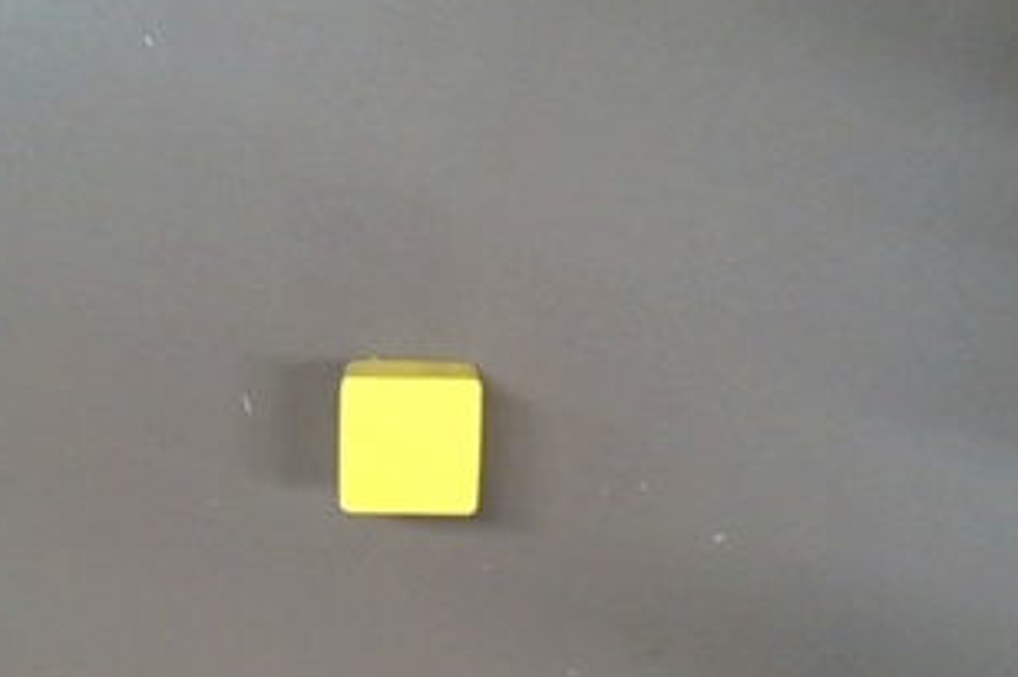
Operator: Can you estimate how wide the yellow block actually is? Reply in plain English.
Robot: The yellow block is approximately 5.0 cm in width.
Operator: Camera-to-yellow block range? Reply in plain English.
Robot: The yellow block sits 45.8 cm from the camera.
